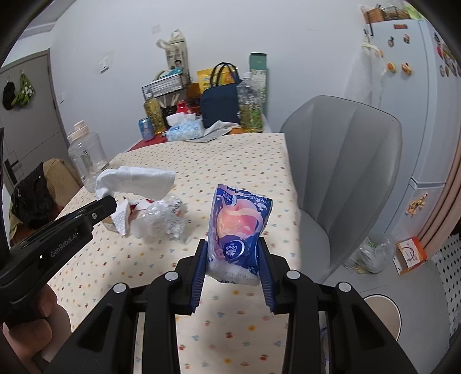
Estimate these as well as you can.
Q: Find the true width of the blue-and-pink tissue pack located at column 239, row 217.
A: Around 3.4 centimetres
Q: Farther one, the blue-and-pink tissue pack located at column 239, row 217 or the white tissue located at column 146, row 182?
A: The white tissue
